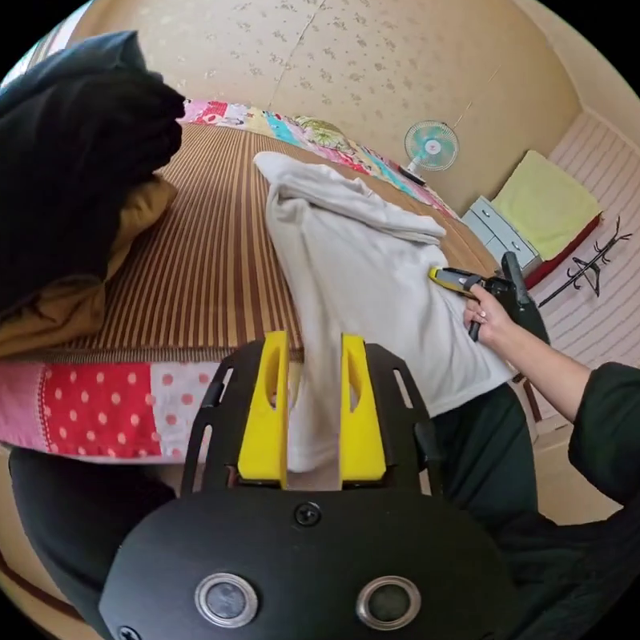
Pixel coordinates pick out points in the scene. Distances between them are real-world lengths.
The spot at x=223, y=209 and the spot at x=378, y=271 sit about 37.5 centimetres from each other.
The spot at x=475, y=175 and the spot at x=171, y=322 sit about 376.7 centimetres from each other.
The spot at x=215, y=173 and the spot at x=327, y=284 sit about 49.5 centimetres from each other.
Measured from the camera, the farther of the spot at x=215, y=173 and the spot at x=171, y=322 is the spot at x=215, y=173.
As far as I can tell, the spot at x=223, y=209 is 44.3 centimetres from the camera.
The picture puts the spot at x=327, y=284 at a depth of 40.8 centimetres.
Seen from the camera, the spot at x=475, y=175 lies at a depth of 235.7 centimetres.
